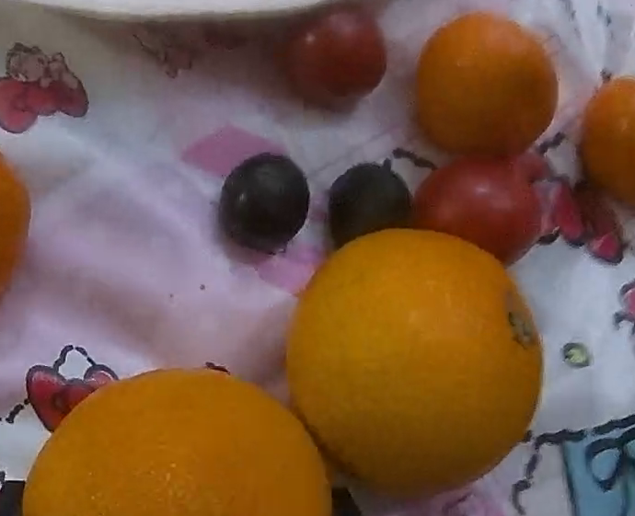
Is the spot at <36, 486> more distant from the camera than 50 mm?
yes
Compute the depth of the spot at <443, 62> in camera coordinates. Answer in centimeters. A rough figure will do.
~15 cm
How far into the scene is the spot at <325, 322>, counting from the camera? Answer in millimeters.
~112 mm
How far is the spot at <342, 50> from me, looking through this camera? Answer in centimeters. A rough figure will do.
~15 cm
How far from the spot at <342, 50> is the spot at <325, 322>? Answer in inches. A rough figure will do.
~3 in
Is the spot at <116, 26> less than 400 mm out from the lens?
yes
